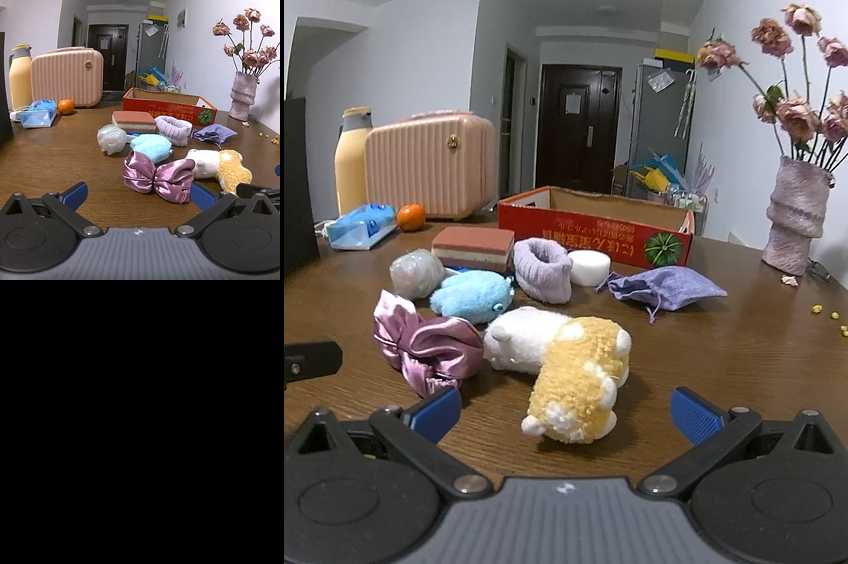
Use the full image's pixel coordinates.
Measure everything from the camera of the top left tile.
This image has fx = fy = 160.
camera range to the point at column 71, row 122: 0.479 m
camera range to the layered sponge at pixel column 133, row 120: 0.372 m
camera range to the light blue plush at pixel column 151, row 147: 0.314 m
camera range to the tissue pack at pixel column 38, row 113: 0.410 m
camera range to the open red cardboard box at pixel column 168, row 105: 0.517 m
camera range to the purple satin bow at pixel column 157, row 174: 0.231 m
